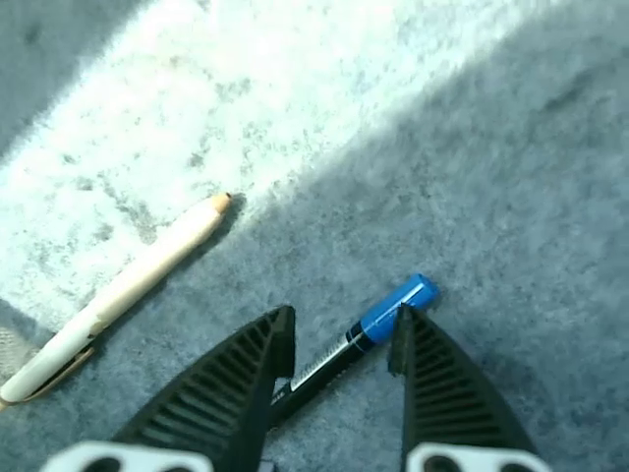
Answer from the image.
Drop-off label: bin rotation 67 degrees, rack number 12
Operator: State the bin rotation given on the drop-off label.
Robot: 67 degrees
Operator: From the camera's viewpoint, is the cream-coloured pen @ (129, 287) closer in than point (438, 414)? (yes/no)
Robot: no
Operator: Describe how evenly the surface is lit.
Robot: Unevenly, with a bright band and shadow
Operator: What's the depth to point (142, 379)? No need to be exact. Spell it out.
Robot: eighteen centimetres
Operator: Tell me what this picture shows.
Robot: A white pen and a black marker with a blue cap lie on a mottled grey surface, with two dark ribbed gripper fingers in front.
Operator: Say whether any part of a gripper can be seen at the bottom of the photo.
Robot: Yes, it can
